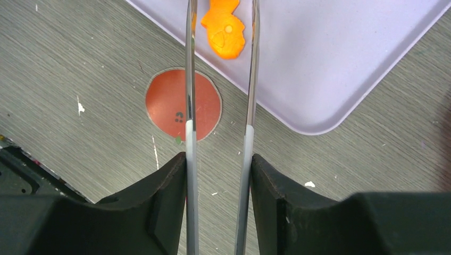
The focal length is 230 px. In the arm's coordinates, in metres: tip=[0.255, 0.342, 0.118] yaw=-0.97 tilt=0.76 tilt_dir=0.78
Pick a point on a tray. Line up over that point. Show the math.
Tray: at (335, 42)
Going straight down, the gripper lands at: (235, 135)
Offset right in the picture ≈ 0.096 m
Offset up in the picture ≈ 0.093 m
Picture right, in the arm's axes = (cos(yaw), sin(yaw)) = (cos(-0.97), sin(-0.97)) = (0.565, -0.825)
Picture up, in the arm's axes = (-sin(yaw), cos(yaw)) = (0.825, 0.565)
Move = offset right · picture right + offset up · picture up = 0.096 · (0.565, -0.825) + 0.093 · (0.825, 0.565) = (0.131, -0.027) m
Goal = tip + move = (0.255, 0.342) + (0.131, -0.027) = (0.386, 0.315) m
Distance to move = √(0.131² + (-0.027)²) = 0.134 m
Lined up before the move (within 0.02 m)? 0.134 ≥ 0.02, so no
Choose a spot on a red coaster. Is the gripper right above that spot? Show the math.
Red coaster: at (165, 95)
Going straight down, the gripper lands at: (235, 135)
Offset right in the picture ≈ -0.078 m
Offset up in the picture ≈ 0.044 m
Picture right, in the arm's axes = (cos(yaw), sin(yaw)) = (cos(-0.97), sin(-0.97)) = (0.565, -0.825)
Picture up, in the arm's axes = (-sin(yaw), cos(yaw)) = (0.825, 0.565)
Move = offset right · picture right + offset up · picture up = -0.078 · (0.565, -0.825) + 0.044 · (0.825, 0.565) = (-0.008, 0.089) m
Goal = tip + move = (0.255, 0.342) + (-0.008, 0.089) = (0.247, 0.431) m
Distance to move = √((-0.008)² + 0.089²) = 0.089 m
Lined up (within 0.02 m)? 0.089 ≥ 0.02, so no
